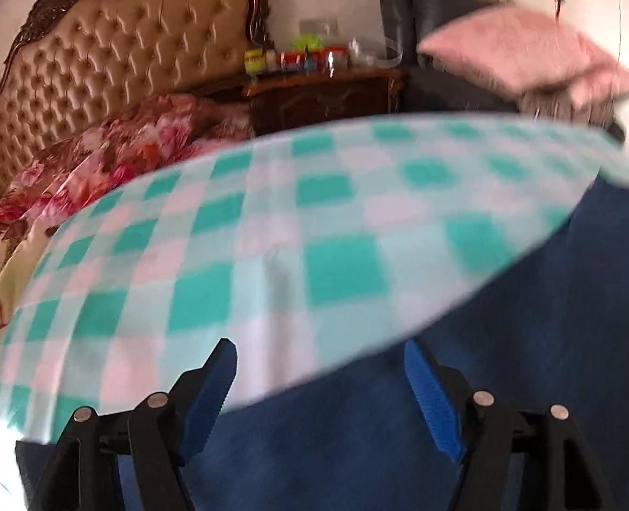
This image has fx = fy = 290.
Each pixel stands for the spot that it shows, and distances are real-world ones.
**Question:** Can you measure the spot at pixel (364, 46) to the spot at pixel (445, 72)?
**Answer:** 40.1 centimeters

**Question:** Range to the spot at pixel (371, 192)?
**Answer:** 26.4 centimeters

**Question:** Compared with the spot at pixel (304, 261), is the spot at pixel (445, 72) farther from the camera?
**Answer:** yes

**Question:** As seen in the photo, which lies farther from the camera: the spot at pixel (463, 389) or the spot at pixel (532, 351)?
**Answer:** the spot at pixel (532, 351)

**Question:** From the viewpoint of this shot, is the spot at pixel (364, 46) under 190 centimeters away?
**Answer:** yes

